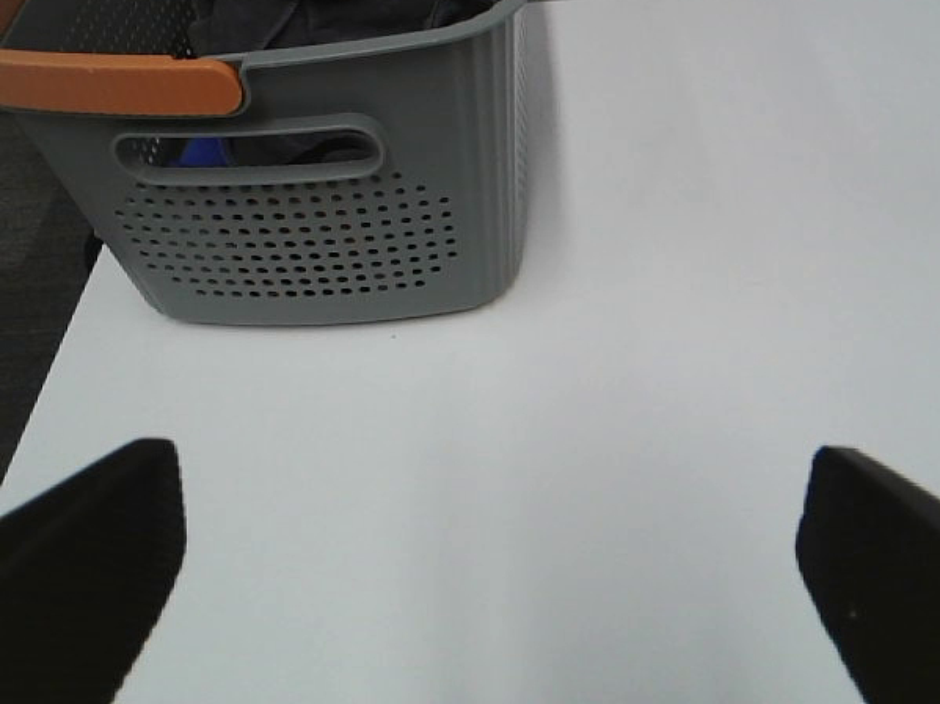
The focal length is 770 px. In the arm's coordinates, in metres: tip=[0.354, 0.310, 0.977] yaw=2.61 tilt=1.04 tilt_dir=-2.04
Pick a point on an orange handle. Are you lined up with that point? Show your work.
Orange handle: pixel (126, 83)
Where the gripper would land if lowered straight down: below the image
Offset right in the image: about -0.157 m
Offset up in the image: about 0.212 m
Image right, in the arm's axes = (cos(yaw), sin(yaw)) = (cos(2.61), sin(2.61)) = (-0.862, 0.507)
Image up, in the arm's axes = (-sin(yaw), cos(yaw)) = (-0.507, -0.862)
Move = offset right * image right + offset up * image up = -0.157 * (-0.862, 0.507) + 0.212 * (-0.507, -0.862) = (0.028, -0.262) m
New position = tip + move = (0.354, 0.310) + (0.028, -0.262) = (0.382, 0.048) m
Length of the move = sqrt(0.028^2 + (-0.262)^2) = 0.263 m
Lined up (within 0.02 m)? 0.263 >= 0.02, so no
